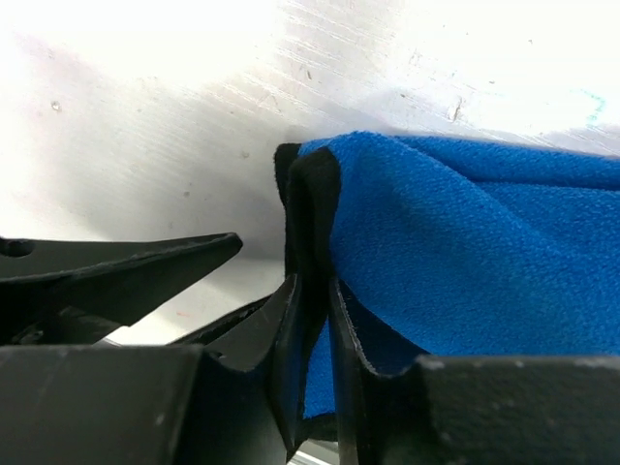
How far does the point at (35, 202) lie from the point of view of this shot in mm? Just the number. Answer: 194
How far does the point at (197, 315) lie from the point of view of this shot in mm? Just the number. Answer: 211
How far does the point at (461, 294) lie from the point of view of this shot in mm? Just the number. Answer: 138
How far does the point at (337, 107) lie from the point of view of this shot in mm? Just the number. Answer: 132
